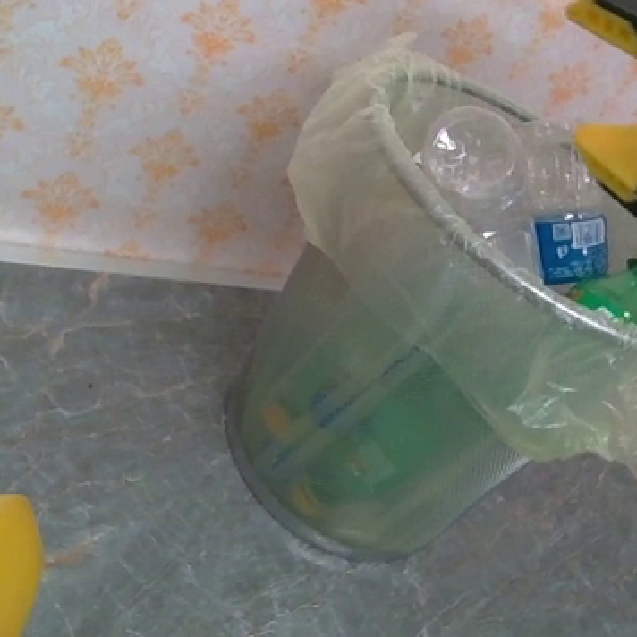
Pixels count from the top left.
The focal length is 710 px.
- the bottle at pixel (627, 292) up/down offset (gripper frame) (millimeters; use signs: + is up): -153
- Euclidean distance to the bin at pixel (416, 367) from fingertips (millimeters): 307
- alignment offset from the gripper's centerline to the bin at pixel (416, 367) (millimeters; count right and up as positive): [+18, -153]
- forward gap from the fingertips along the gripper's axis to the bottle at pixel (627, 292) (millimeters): 357
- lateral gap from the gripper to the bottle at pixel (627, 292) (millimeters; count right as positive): +166
